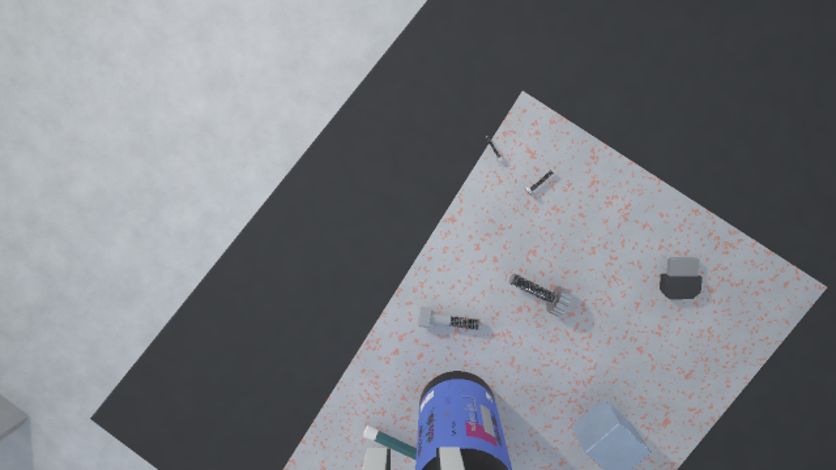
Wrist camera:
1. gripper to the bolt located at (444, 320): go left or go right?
right
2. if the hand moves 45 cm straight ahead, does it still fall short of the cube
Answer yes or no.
no
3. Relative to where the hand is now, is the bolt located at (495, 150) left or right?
right
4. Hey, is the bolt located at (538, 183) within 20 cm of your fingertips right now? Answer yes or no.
no
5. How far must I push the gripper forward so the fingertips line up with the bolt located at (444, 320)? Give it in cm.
around 22.6 cm
